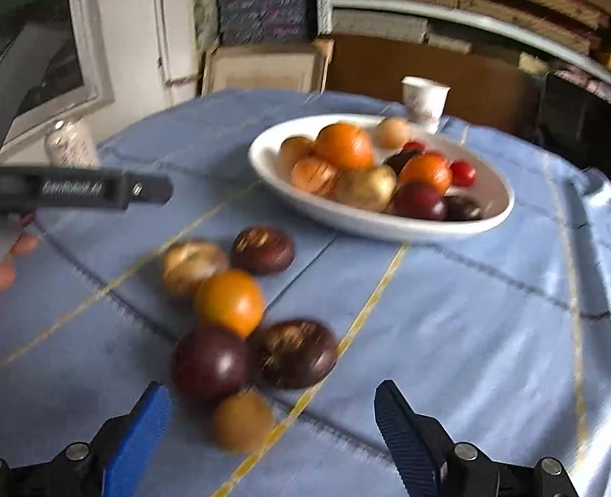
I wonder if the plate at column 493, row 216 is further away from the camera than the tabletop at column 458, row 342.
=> Yes.
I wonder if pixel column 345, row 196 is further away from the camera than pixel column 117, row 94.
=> No.
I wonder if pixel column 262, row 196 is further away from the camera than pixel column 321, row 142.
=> Yes.
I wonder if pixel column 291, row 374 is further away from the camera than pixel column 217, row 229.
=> No.
